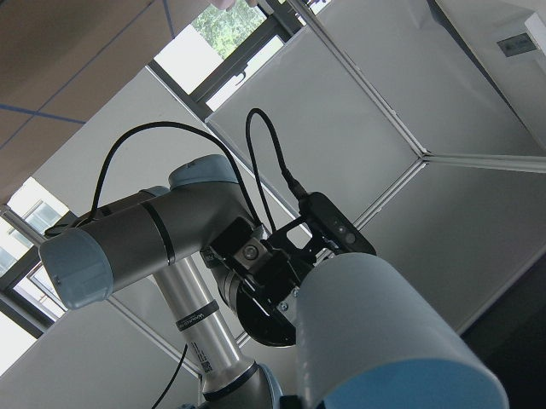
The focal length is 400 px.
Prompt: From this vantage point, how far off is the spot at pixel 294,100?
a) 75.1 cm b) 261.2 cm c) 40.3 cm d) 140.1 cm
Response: b

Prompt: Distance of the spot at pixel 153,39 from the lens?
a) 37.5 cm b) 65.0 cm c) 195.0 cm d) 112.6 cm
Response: d

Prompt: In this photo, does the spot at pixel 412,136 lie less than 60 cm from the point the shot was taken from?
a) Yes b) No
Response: b

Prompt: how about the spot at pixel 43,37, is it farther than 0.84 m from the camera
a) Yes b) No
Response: b

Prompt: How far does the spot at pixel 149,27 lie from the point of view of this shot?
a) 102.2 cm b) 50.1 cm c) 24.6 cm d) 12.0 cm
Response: a

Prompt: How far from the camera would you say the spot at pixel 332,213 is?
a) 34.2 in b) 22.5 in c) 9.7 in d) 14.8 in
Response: d

